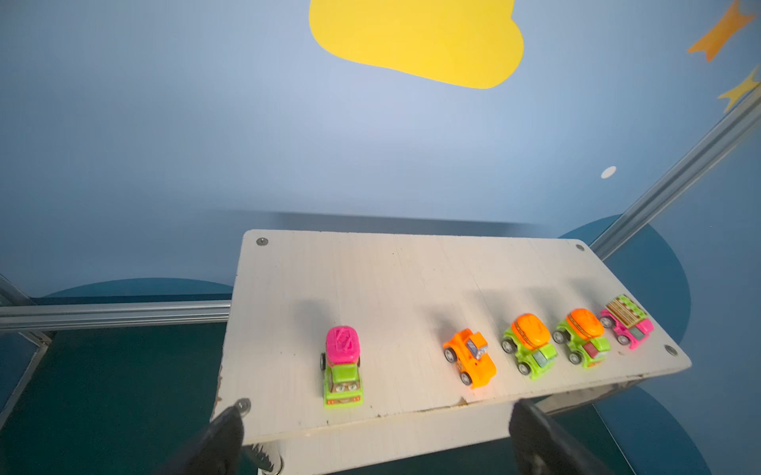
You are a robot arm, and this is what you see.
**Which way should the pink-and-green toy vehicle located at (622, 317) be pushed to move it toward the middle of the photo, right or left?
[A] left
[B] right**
[A] left

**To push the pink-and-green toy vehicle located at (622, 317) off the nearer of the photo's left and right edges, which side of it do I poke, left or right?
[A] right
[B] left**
[B] left

